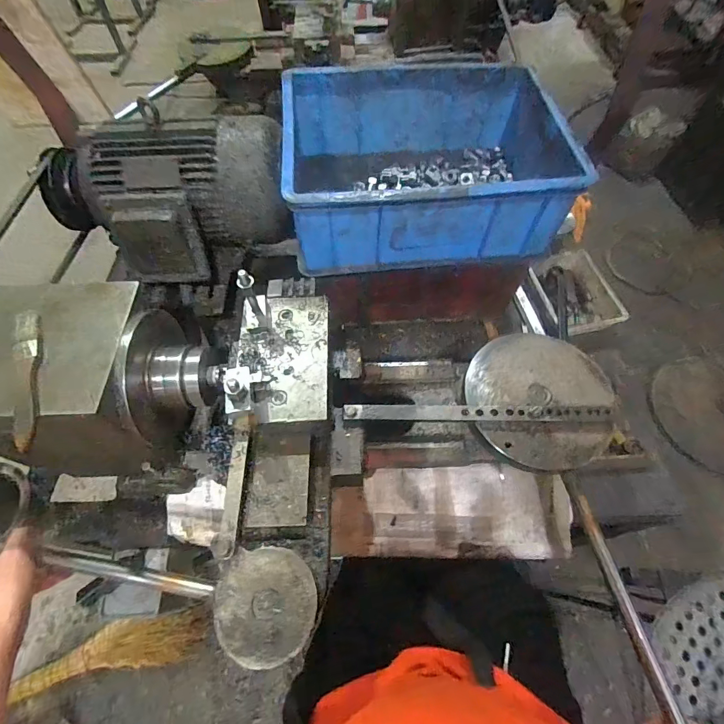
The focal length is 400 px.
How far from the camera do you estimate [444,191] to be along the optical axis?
521 millimetres

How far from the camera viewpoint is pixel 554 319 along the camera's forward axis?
0.720m

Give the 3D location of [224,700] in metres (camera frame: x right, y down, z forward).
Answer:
(-0.359, 0.885, 1.057)

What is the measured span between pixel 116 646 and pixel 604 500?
1272mm

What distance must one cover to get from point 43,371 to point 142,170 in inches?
13.94

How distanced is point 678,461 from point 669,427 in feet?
0.380

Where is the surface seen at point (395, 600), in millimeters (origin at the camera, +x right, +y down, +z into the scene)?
(50, 356, 603)

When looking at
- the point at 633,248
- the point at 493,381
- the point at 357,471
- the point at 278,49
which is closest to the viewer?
the point at 357,471

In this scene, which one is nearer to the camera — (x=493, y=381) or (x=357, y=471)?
(x=357, y=471)

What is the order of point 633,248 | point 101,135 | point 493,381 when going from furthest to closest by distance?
1. point 633,248
2. point 101,135
3. point 493,381

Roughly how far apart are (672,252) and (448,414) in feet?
5.588

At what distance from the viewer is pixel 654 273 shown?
175.5 cm

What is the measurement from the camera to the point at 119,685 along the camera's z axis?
1072 mm

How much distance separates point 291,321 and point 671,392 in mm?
1480

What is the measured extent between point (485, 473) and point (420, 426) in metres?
0.124

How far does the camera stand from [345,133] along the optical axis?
686 mm

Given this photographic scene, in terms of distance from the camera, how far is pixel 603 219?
1807mm

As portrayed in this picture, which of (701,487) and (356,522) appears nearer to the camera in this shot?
(356,522)

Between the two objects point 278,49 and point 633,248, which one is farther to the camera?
point 633,248

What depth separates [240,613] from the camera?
0.397 meters

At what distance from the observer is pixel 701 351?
5.230 ft

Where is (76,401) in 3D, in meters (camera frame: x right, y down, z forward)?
(-0.259, 0.036, 0.366)

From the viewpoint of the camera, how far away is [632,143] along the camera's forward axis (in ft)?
5.184
